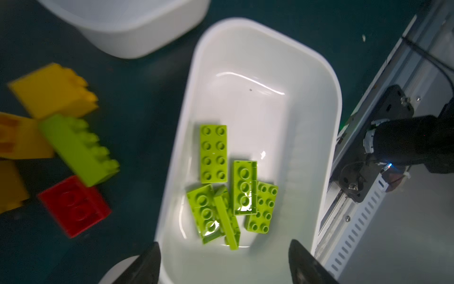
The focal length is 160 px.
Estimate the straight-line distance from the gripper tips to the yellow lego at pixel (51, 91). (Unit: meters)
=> 0.182 meters
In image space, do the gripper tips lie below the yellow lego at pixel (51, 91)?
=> yes
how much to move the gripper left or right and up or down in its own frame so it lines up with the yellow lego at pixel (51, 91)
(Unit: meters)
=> left by 0.144 meters, then up by 0.073 meters
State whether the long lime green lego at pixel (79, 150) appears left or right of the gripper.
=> left
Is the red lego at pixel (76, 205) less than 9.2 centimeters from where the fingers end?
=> no
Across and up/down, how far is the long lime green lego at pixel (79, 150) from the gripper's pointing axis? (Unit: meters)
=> left by 0.127 meters, then up by 0.028 meters
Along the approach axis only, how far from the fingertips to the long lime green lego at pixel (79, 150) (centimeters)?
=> 6.9 centimeters
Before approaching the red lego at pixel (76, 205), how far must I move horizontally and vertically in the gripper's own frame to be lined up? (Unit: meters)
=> left by 0.141 meters, then down by 0.021 meters
